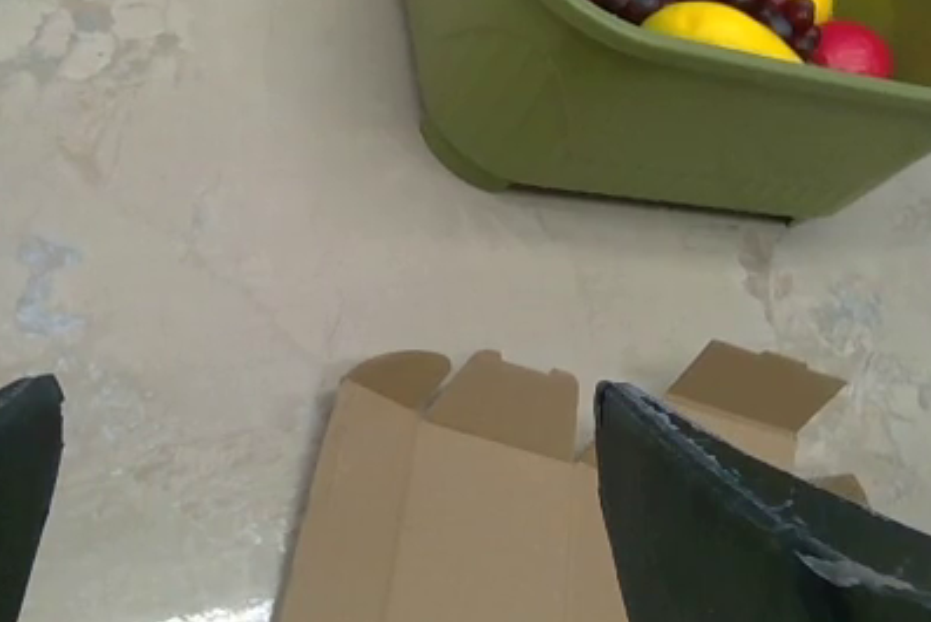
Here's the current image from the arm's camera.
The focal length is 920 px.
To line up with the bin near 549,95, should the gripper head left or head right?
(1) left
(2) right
(2)
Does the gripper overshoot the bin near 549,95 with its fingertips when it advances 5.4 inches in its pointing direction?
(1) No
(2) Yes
(1)
